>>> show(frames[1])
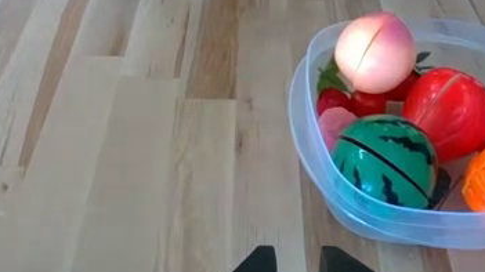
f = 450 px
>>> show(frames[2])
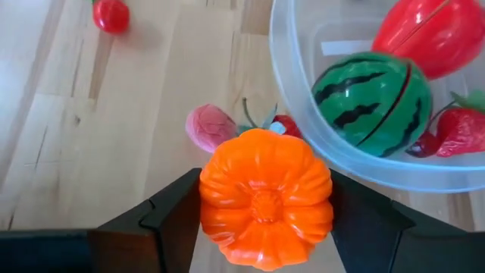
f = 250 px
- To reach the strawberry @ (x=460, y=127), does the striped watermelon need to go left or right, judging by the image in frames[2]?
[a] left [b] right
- b
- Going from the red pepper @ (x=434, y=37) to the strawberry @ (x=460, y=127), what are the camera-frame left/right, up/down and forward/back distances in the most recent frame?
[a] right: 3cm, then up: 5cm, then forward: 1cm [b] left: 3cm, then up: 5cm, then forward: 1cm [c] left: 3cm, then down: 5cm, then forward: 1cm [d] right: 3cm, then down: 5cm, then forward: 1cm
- d
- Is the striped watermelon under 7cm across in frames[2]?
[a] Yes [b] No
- a
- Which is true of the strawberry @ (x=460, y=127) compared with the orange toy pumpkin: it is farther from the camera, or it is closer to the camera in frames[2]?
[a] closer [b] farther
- b
